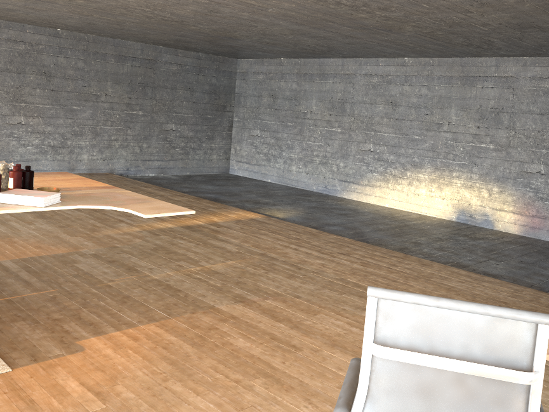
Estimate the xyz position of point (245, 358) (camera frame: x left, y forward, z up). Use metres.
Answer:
(0.16, 3.33, -0.88)

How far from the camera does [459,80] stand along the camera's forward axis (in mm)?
8665

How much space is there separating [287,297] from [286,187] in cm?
690

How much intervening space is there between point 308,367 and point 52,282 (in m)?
2.21

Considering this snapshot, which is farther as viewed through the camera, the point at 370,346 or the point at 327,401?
the point at 327,401

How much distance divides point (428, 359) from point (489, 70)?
25.8ft

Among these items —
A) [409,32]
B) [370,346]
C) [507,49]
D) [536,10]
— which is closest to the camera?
[370,346]

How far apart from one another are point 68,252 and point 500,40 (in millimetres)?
5382

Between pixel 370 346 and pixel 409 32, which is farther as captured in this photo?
pixel 409 32

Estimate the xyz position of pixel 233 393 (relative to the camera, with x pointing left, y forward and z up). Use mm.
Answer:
(203, 2933, -944)

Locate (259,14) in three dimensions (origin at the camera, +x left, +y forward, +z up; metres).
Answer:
(0.18, 6.29, 2.19)

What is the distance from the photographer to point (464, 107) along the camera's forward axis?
864cm

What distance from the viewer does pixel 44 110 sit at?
9.68m

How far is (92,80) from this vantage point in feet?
33.4

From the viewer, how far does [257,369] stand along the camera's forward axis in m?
3.22

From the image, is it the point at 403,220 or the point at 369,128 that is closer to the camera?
the point at 403,220

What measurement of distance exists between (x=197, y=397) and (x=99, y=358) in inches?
26.8

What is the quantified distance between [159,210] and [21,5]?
199 inches

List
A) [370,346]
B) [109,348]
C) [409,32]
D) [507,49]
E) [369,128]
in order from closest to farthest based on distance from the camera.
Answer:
[370,346] < [109,348] < [409,32] < [507,49] < [369,128]

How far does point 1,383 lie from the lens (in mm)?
2881

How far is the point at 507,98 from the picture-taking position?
8.14m

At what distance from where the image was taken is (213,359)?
3296mm

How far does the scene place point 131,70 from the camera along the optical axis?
420 inches
